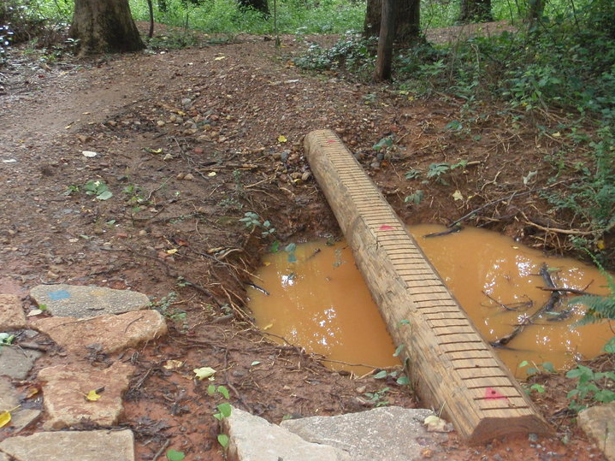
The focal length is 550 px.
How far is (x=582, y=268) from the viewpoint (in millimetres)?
4270

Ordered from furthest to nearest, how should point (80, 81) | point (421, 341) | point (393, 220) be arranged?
point (80, 81) > point (393, 220) > point (421, 341)

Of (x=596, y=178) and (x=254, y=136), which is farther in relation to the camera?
(x=254, y=136)

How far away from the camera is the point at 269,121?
234 inches

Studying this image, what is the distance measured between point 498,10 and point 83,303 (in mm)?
10358

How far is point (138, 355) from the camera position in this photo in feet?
9.43

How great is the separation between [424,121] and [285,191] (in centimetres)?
179

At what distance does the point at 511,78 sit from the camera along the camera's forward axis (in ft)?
19.8

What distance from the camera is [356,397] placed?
2.85m

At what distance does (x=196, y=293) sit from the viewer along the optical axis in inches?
144

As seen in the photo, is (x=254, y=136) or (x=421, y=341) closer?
(x=421, y=341)

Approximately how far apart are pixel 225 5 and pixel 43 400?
11064 millimetres

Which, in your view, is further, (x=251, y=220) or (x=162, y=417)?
(x=251, y=220)

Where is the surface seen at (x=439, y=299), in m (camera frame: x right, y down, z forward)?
(0.76, 0.40, 3.16)

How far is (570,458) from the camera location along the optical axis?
89.2 inches

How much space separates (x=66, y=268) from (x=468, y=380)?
2.57 metres

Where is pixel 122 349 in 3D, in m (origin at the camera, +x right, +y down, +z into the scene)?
(-0.95, 0.61, 2.88)

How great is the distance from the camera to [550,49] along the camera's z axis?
625 centimetres

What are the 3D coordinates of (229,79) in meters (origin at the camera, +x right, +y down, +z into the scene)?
(-0.94, -1.83, 6.67)

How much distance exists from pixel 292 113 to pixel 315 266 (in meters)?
2.13

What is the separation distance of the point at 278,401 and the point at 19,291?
170 cm

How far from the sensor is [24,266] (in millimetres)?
3548

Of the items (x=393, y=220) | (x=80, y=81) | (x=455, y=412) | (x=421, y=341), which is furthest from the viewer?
(x=80, y=81)
